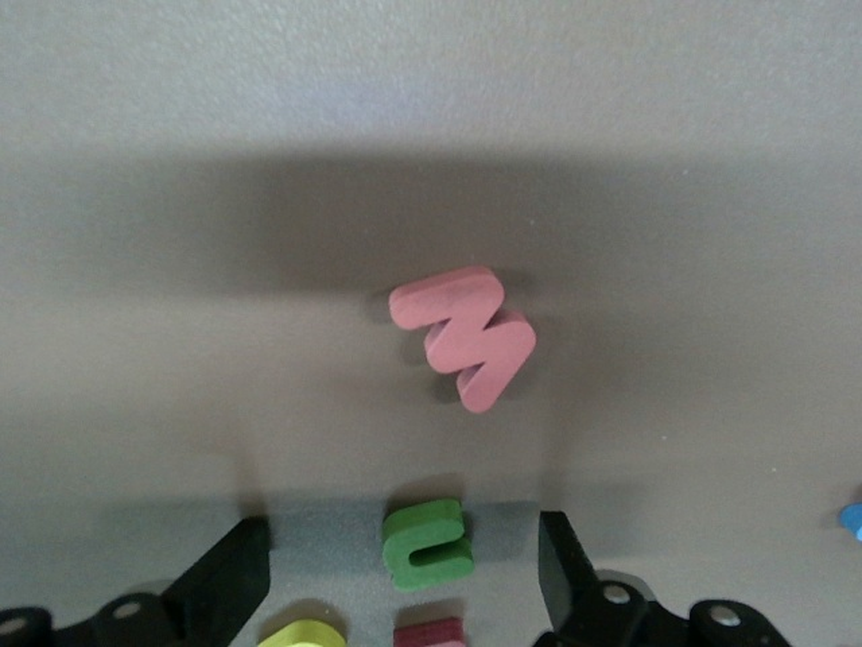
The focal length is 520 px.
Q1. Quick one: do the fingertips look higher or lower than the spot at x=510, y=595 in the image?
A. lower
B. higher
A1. B

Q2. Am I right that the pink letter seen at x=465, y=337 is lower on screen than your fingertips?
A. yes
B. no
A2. B

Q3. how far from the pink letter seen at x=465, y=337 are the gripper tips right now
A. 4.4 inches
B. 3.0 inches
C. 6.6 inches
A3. B

